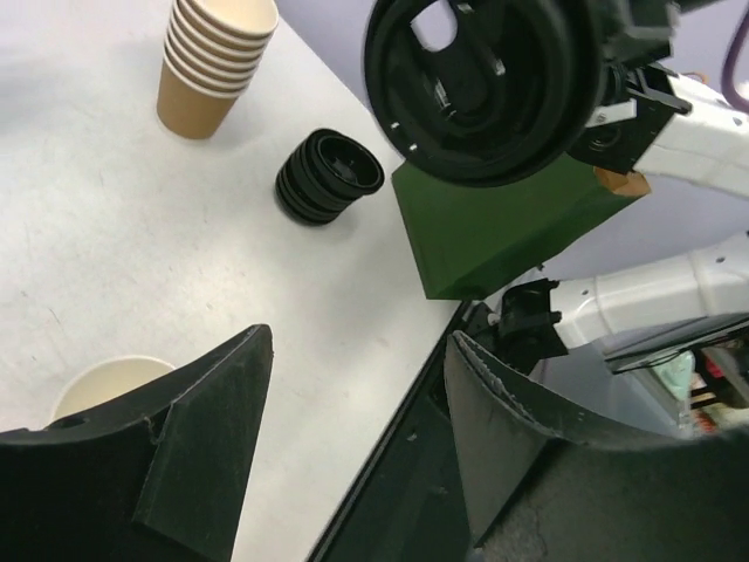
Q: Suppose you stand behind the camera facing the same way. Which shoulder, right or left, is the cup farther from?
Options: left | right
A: right
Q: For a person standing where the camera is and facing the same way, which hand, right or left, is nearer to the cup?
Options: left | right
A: left
